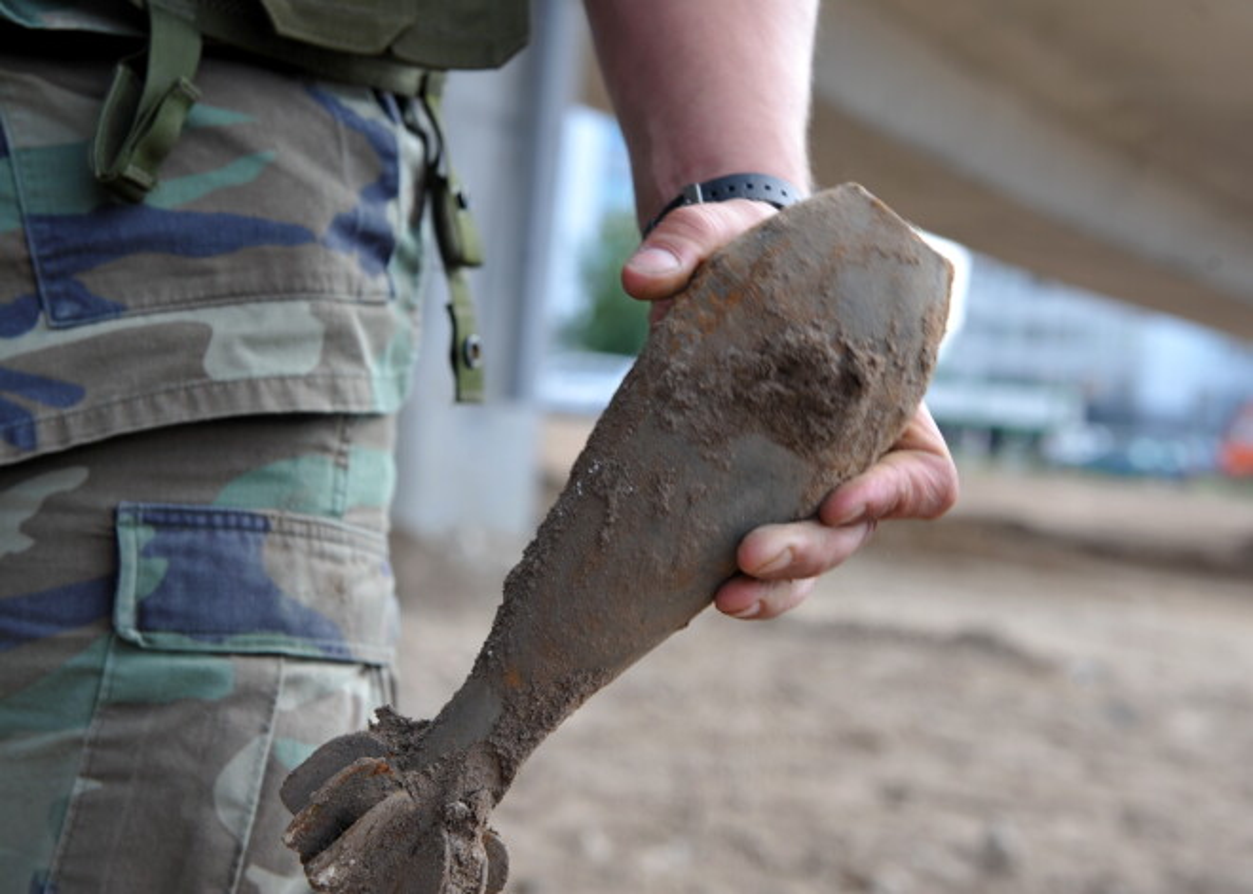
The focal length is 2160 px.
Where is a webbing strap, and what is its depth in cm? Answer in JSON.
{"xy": [456, 251], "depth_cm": 105.7}
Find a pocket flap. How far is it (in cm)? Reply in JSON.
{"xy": [251, 583], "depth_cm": 92.6}
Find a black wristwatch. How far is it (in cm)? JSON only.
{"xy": [733, 190], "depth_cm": 92.3}
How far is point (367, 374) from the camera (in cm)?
97.7
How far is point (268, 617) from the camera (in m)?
0.928
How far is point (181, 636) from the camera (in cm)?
91.1
